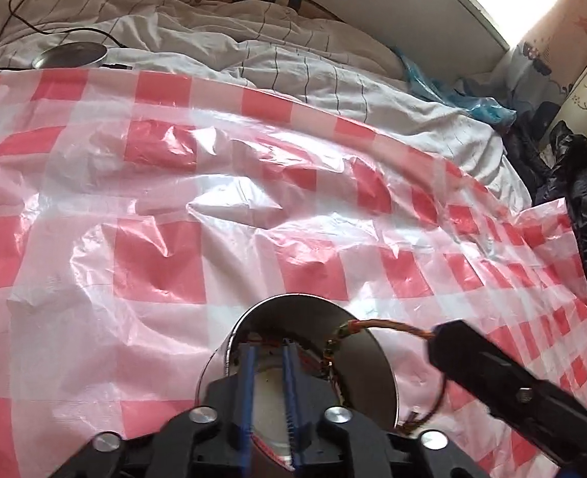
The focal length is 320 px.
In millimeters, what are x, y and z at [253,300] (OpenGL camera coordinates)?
(-25, -39, -197)

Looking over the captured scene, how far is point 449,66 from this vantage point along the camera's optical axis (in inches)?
37.45

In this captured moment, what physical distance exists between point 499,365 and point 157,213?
0.200 m

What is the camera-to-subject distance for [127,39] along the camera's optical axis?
35.1 cm

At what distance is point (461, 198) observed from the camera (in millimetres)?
485

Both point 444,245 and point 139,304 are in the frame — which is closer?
point 139,304

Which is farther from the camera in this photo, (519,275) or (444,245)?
(519,275)

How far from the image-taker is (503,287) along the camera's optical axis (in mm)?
372

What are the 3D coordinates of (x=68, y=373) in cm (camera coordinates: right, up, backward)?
(-10.1, -5.9, -10.6)

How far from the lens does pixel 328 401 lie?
81 mm

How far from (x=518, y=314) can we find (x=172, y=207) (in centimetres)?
43.7

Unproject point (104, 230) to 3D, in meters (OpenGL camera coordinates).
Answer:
(-0.110, 0.008, -0.162)

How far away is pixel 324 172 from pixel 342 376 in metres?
0.199

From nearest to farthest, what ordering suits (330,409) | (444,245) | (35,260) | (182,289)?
(330,409)
(35,260)
(182,289)
(444,245)

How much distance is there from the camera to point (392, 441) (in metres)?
0.066

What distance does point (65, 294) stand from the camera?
4.94 inches

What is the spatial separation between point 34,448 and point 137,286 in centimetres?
10.3

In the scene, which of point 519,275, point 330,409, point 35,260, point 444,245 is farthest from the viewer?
point 519,275

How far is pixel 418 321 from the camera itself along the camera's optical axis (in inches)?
9.92

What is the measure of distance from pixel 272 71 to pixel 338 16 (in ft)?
1.703

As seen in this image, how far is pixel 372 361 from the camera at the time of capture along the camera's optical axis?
0.543 feet

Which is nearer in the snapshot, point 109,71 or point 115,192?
point 115,192

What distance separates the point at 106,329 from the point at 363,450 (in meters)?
0.130
